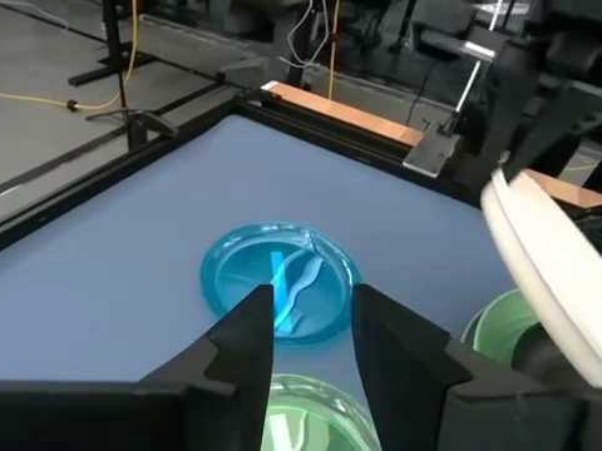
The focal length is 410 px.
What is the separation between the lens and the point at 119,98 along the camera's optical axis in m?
2.549

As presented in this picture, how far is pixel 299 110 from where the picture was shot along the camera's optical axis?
675mm

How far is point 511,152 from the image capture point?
0.281 metres

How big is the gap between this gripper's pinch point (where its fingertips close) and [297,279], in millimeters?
293

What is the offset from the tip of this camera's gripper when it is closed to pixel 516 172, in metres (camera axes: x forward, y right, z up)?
(0.153, 0.132, 0.054)

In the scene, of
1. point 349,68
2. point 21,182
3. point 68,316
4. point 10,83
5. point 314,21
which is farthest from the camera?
point 349,68

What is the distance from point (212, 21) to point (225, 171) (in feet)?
11.589

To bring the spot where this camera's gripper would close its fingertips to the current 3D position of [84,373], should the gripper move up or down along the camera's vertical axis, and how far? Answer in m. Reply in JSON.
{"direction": "down", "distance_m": 0.092}

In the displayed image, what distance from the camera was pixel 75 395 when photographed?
3.3 cm

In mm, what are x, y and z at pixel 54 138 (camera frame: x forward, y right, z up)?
(2099, -1333, 472)

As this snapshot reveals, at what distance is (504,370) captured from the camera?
0.065 meters

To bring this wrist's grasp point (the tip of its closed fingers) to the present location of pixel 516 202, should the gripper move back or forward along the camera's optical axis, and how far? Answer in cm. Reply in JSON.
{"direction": "forward", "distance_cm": 16.1}

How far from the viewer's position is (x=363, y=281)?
1.331 feet

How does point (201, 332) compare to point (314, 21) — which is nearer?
point (201, 332)

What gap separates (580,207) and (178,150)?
54.6 centimetres

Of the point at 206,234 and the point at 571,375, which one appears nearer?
the point at 571,375

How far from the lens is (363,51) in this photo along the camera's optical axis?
3.326 m

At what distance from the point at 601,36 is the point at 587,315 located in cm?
15.1

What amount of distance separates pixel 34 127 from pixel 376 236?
7.764 ft

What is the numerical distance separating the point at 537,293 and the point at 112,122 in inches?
99.33

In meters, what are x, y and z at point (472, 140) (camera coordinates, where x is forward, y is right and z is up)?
(0.545, 0.222, 0.110)

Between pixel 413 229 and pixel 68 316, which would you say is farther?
pixel 413 229

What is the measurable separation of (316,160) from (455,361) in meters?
0.528

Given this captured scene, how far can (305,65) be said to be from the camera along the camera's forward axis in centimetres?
229.6

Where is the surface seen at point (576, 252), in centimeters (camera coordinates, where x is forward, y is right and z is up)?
(26.6, 17.3, -1.7)

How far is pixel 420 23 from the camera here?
26.2 cm

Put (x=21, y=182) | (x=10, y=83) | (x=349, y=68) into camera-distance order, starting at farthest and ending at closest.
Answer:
(x=349, y=68), (x=10, y=83), (x=21, y=182)
